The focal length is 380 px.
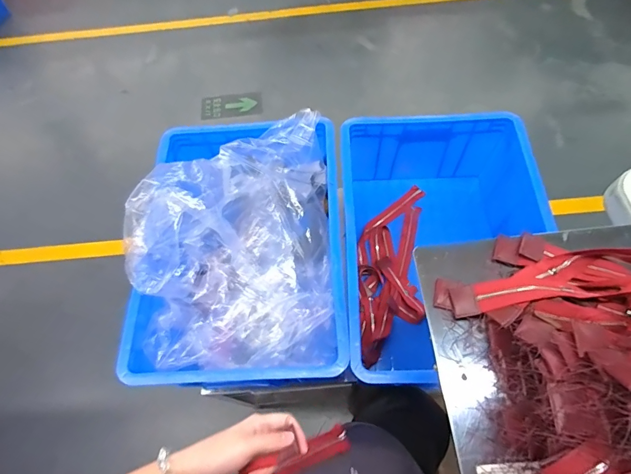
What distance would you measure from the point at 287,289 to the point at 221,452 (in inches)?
14.91

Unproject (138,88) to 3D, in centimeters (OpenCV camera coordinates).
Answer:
(-98.8, -82.7, 210.2)

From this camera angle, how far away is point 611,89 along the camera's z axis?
167.7cm

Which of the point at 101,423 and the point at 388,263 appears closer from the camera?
the point at 388,263

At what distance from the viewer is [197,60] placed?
2.101m

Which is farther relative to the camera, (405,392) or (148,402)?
(148,402)

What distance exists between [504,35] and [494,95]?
1.216 ft

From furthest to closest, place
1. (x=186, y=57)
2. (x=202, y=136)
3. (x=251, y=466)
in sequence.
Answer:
(x=186, y=57), (x=202, y=136), (x=251, y=466)

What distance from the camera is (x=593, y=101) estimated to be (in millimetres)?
1661

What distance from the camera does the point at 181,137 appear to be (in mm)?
818

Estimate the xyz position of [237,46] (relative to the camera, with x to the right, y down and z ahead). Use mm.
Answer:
(-426, -1037, 2060)

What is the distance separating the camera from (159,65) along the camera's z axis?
209.2cm

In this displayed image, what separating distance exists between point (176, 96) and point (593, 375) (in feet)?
7.526

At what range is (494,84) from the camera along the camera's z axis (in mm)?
1825

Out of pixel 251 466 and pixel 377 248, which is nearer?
pixel 251 466

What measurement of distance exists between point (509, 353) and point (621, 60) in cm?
208.7

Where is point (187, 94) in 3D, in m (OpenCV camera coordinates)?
(-0.729, -0.810, 2.150)

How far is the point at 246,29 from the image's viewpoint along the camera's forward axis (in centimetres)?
203.8

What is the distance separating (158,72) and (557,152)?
6.646 feet

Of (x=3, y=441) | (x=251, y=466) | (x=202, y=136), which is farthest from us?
(x=3, y=441)

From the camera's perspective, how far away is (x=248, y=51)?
205.3 cm

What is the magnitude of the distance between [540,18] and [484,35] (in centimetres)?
28.2

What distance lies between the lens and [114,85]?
2.081 m
